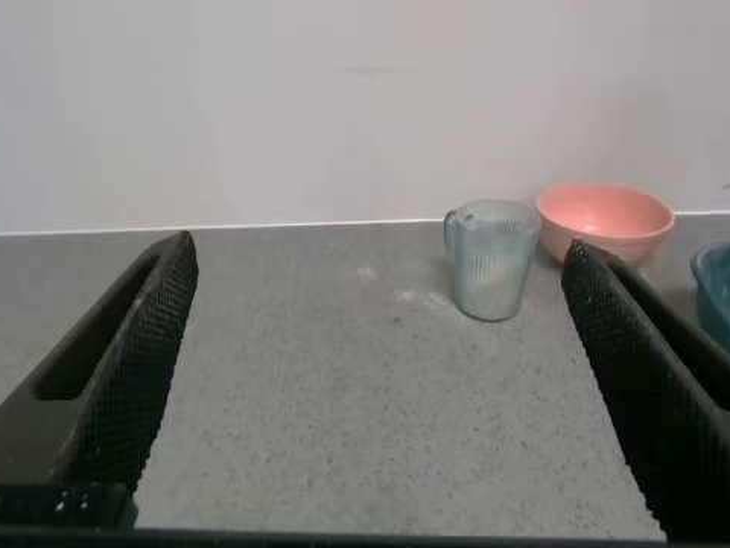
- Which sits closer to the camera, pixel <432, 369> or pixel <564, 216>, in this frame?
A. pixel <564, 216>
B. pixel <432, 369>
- B. pixel <432, 369>
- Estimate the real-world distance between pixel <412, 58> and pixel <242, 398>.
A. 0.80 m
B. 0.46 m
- B. 0.46 m
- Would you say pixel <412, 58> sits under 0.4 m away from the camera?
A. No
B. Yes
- A. No
